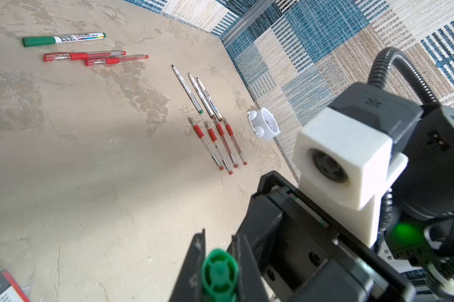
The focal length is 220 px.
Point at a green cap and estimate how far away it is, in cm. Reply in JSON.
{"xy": [220, 269], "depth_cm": 7.2}
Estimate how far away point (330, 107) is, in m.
0.103
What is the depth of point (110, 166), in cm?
31.9
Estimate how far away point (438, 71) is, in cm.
61.3
